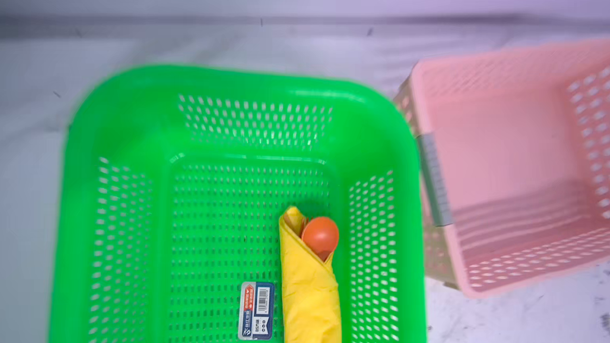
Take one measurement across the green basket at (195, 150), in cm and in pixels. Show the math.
Actual size ≈ 26.0 cm
Edges: (56, 255), (422, 260)
Apparent size = √((422 − 56)² + (260 − 255)²) = 366 px
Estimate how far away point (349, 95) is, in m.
0.219
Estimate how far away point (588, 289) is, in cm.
35.4
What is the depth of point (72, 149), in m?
0.183
